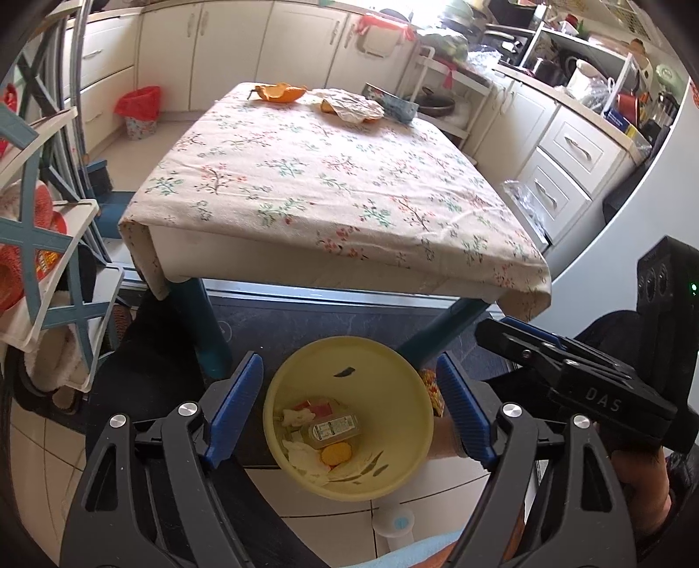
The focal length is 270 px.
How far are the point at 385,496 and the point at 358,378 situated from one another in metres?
0.295

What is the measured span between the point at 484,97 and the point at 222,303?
1434 mm

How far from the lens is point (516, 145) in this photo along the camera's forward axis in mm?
855

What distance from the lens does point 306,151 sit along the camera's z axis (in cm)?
30.0

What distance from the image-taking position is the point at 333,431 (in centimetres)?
44.5

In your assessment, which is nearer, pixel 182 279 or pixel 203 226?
pixel 203 226

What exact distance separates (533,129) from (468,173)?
29.20 inches

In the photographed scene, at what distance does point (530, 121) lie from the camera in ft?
2.488

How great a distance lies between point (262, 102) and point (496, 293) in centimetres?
48.8

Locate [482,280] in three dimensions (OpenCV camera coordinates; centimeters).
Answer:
(15.2, -0.5, 27.7)

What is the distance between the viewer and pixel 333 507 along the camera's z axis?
403 millimetres

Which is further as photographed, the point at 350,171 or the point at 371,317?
the point at 371,317

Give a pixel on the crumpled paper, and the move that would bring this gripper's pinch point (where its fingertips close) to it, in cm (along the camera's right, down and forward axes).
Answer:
(350,105), offset (0.4, -34.7, 26.5)

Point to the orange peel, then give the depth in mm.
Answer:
(280, 93), 389 mm

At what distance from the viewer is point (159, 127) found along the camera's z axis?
3.385ft

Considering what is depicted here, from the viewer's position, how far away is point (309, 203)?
0.232 meters

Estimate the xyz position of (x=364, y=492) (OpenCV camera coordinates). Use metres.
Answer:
(0.019, 0.245, 0.249)

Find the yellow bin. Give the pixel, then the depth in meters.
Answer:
(350, 420), 0.459 meters

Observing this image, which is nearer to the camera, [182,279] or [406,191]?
[182,279]

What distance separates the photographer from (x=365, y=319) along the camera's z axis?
2.319 feet

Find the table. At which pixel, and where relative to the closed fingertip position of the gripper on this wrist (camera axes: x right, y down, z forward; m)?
[323,184], offset (-0.024, -0.137, 0.131)
